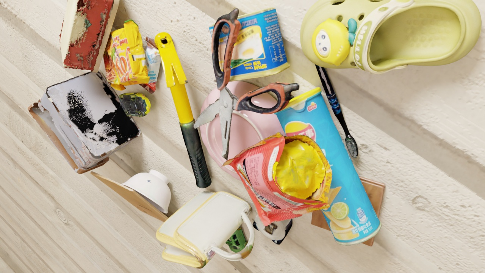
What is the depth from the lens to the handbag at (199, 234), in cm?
63.4
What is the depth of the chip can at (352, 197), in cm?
48.3
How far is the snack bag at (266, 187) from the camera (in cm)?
49.6
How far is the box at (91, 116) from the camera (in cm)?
77.0
